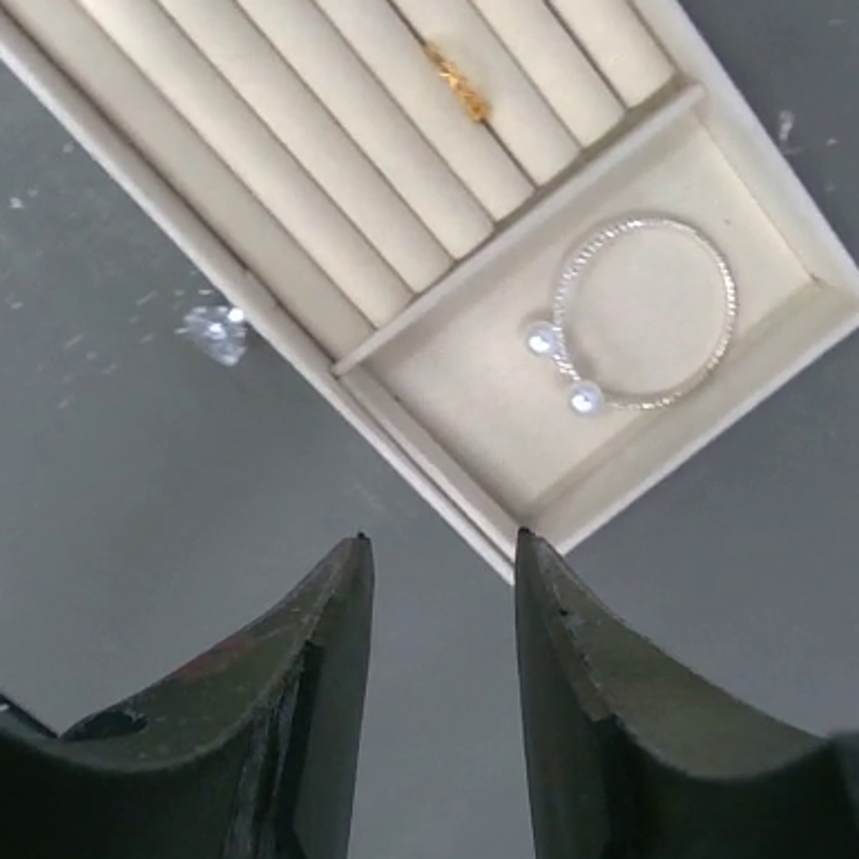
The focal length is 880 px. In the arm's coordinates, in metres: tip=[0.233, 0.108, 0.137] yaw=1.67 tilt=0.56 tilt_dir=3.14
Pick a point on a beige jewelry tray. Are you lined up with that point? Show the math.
Beige jewelry tray: pixel (445, 389)
Going straight down, the gripper lands at: (422, 375)
Gap right in the picture ~ 0.007 m
Gap up in the picture ~ -0.005 m
Picture right, in the arm's axes = (cos(yaw), sin(yaw)) = (cos(1.67), sin(1.67)) = (-0.099, 0.995)
Picture up, in the arm's axes = (-sin(yaw), cos(yaw)) = (-0.995, -0.099)
Move = gap right * picture right + gap up * picture up = 0.007 * (-0.099, 0.995) + (-0.005) * (-0.995, -0.099) = (0.004, 0.007) m
New position = tip + move = (0.233, 0.108) + (0.004, 0.007) = (0.237, 0.115) m
Distance to move = sqrt(0.004**2 + 0.007**2) = 0.008 m
Lined up (within 0.02 m)? 0.008 < 0.02, so yes
